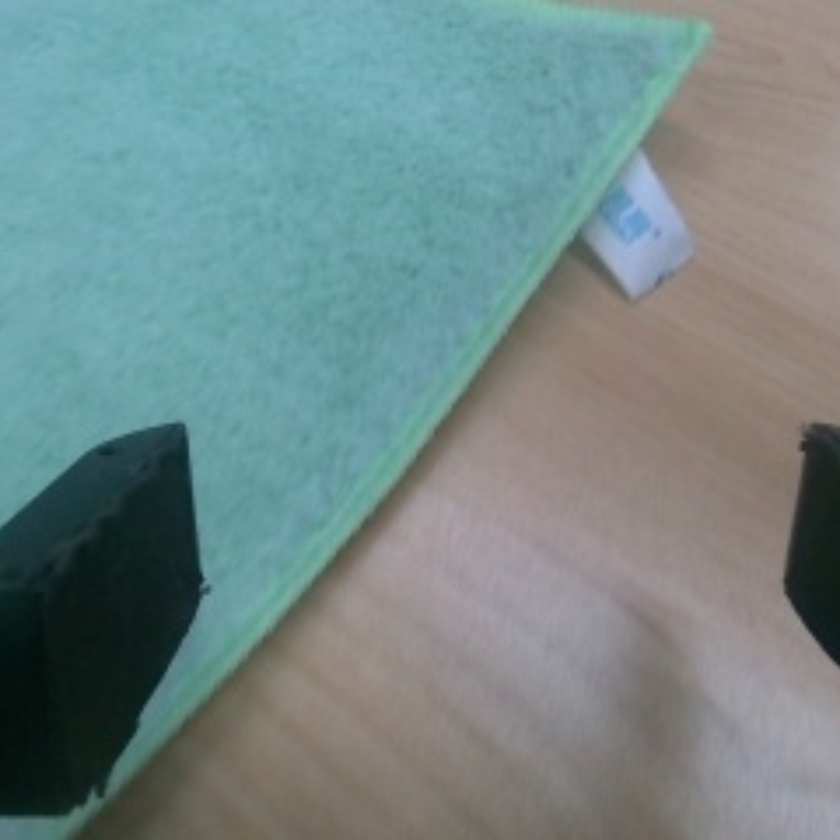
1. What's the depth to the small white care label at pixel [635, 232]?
0.168 metres
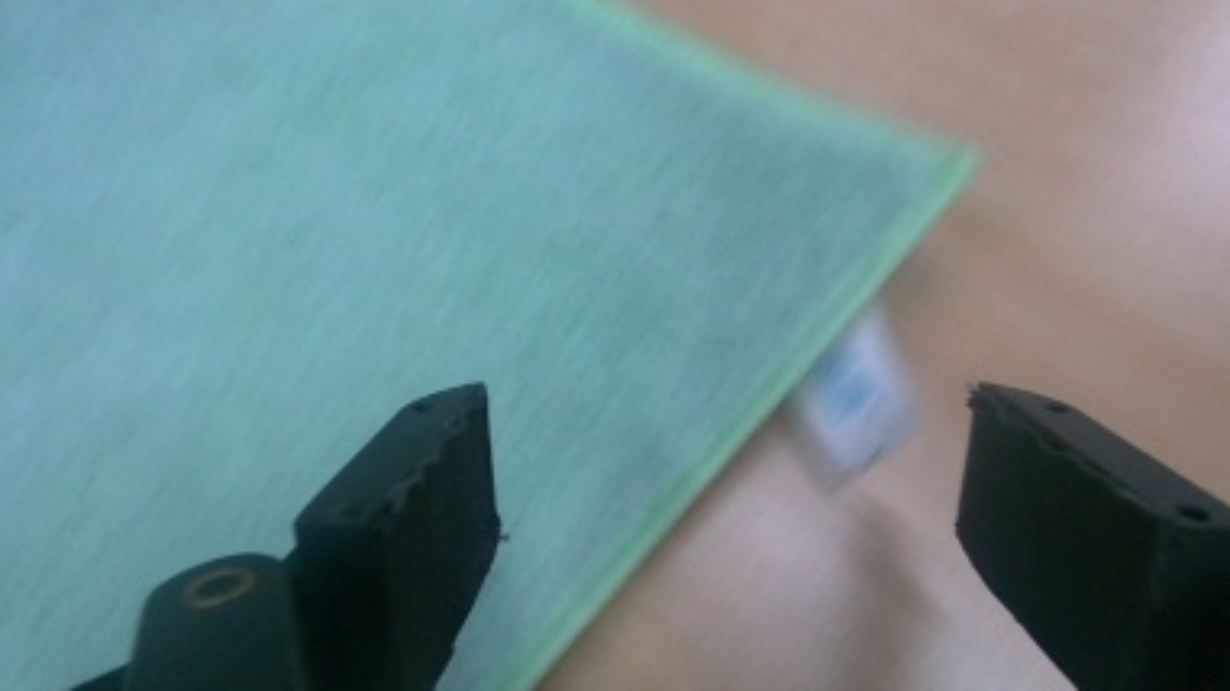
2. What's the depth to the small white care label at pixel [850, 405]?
0.134 metres
